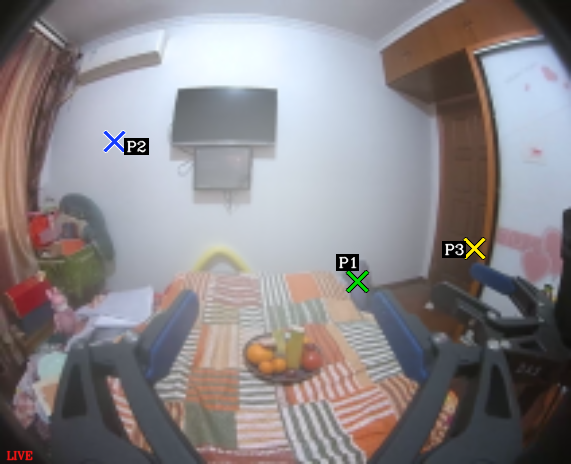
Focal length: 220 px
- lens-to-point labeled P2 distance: 1.19 m.
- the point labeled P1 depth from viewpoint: 1.62 m.
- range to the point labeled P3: 1.47 m.
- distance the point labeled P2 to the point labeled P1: 2.19 m.
